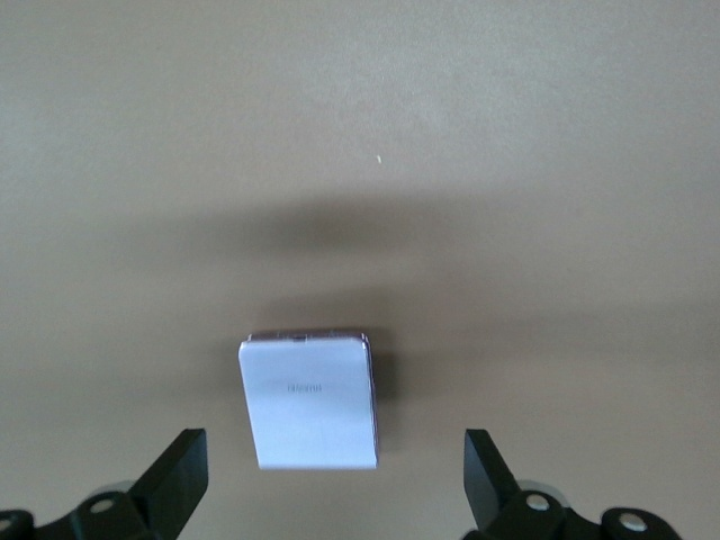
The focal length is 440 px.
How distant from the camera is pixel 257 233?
24.1cm

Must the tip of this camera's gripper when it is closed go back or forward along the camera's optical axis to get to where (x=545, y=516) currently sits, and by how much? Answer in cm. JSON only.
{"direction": "back", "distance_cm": 6.6}

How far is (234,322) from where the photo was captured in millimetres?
257

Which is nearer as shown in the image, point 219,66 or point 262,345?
point 219,66

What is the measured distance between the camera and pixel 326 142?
0.741ft

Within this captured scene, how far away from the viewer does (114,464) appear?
288 mm

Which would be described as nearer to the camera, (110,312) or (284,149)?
(284,149)

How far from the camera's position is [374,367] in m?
0.26

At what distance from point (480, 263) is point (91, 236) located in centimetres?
22.0

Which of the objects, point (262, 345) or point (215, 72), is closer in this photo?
point (215, 72)

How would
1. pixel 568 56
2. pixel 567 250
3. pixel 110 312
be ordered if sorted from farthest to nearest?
pixel 110 312 → pixel 567 250 → pixel 568 56

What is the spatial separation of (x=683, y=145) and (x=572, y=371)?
5.22 inches

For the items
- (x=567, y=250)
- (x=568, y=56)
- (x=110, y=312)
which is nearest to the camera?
(x=568, y=56)

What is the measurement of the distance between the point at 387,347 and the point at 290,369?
57 millimetres

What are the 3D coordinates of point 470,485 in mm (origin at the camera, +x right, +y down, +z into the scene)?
(34, 67, 139)

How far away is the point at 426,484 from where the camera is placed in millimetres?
280

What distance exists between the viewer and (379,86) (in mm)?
217

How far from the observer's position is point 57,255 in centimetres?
25.1

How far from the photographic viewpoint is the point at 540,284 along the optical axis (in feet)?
0.79

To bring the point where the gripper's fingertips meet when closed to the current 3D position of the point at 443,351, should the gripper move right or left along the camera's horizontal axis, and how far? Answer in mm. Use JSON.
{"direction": "right", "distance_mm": 57}

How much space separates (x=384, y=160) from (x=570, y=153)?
0.10 m

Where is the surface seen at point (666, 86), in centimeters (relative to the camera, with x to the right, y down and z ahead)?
(14.7, -9.2, 21.0)

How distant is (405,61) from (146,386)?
0.24 metres

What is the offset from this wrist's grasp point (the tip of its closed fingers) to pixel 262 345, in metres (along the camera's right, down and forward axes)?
(-0.046, -0.023, 0.080)

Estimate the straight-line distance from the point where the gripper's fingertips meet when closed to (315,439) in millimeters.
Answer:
101

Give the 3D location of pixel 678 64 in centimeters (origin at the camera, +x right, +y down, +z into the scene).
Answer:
(15.1, -10.1, 20.7)

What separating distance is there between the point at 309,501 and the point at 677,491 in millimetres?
233
